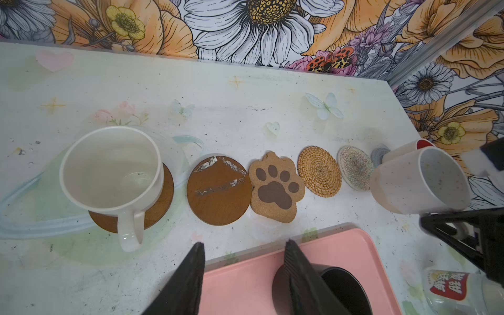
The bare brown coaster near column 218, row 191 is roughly 10.7 centimeters across.
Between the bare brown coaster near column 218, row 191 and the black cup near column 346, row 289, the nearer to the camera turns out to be the black cup.
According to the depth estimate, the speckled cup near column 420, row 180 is 24.6 centimeters from the camera.
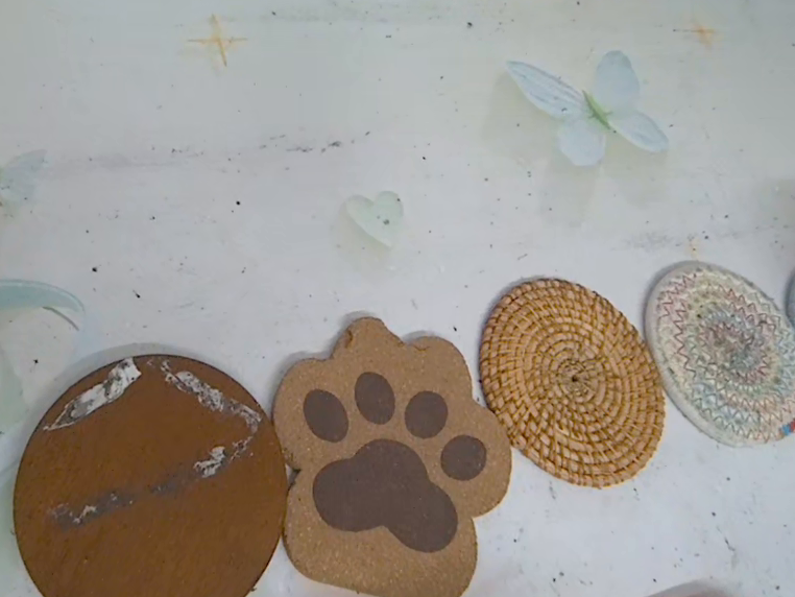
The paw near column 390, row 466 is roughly 11.1 centimeters across.
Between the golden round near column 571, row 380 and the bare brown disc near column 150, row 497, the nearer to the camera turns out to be the bare brown disc.
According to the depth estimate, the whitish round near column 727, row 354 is 40.4 centimeters from the camera.
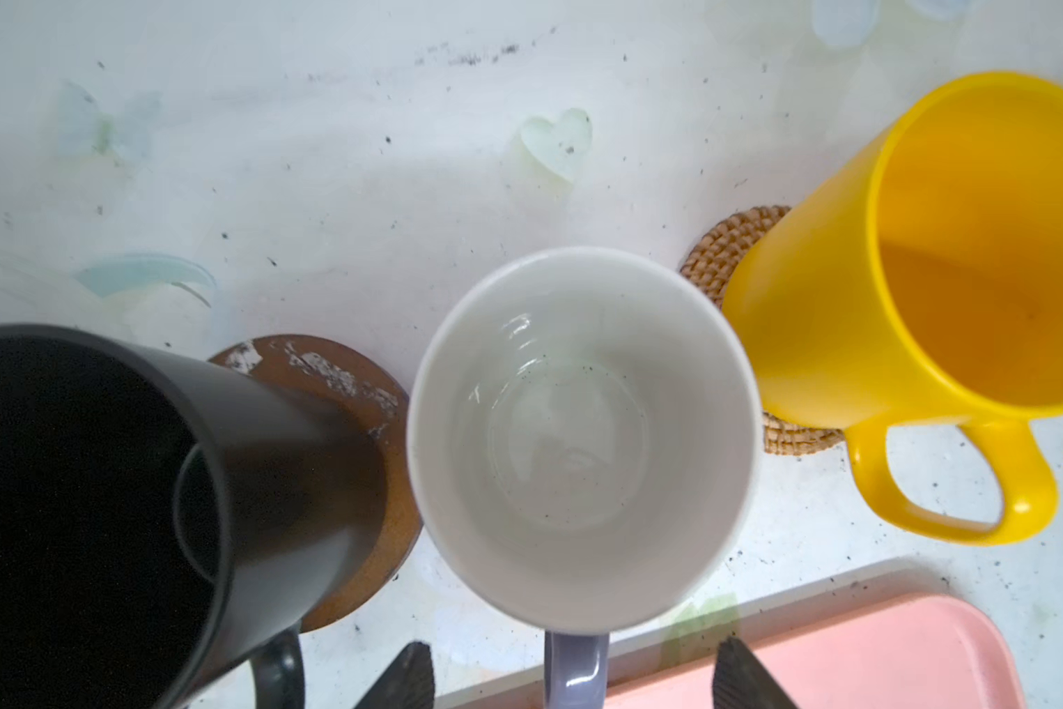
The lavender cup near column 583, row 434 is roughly 8.5 centimeters across.
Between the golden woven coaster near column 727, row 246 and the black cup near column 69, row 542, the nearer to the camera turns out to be the black cup.
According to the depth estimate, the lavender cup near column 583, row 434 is 20.0 centimeters from the camera.
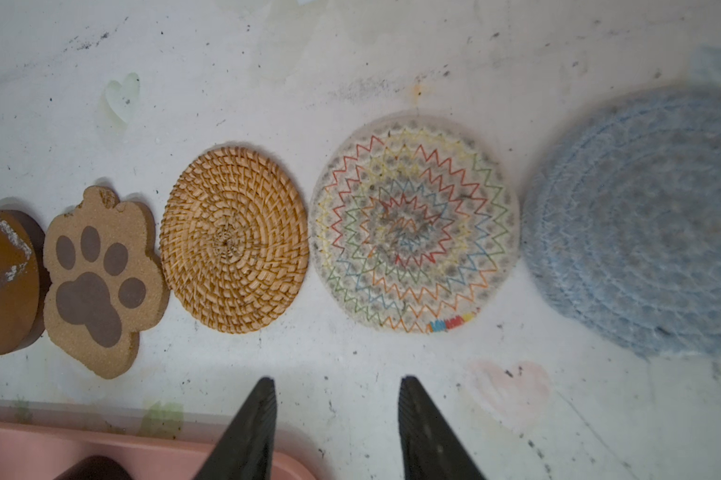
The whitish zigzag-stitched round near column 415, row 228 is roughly 10.5 centimeters across.
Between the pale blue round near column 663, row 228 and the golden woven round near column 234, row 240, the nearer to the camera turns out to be the pale blue round.
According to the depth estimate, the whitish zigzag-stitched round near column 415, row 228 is 15.9 centimeters from the camera.
